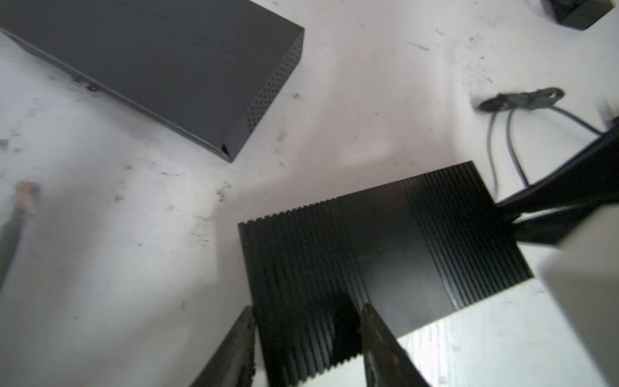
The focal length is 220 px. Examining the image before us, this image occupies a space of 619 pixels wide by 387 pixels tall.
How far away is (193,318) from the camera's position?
0.112 m

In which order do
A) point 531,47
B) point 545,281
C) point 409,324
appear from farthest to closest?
1. point 531,47
2. point 545,281
3. point 409,324

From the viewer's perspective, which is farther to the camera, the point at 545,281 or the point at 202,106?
the point at 545,281

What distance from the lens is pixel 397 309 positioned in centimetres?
10.3

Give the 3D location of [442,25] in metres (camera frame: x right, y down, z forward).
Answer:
(0.130, -0.154, 0.213)

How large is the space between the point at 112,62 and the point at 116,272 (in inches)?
4.26

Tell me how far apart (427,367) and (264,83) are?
17.5cm

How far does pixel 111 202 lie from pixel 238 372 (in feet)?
0.372

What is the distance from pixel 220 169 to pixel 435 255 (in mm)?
130

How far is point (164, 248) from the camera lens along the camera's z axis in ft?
0.392

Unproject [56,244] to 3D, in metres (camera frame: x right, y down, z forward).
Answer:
(-0.131, 0.024, 0.113)

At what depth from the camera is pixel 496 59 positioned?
209 mm

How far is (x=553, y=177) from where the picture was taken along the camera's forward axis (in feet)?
0.332

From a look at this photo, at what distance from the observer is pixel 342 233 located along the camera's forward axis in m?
0.109

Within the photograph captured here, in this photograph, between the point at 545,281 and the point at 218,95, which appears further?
the point at 545,281

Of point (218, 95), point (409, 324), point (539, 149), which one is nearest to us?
point (409, 324)

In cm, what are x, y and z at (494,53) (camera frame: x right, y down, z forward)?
(18.0, -12.7, 21.2)

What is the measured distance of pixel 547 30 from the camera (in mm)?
237

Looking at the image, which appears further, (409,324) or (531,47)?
(531,47)

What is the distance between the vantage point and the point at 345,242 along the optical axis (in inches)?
4.25

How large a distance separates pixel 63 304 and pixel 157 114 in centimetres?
9.7

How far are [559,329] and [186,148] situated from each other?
254mm

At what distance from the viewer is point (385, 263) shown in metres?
0.108
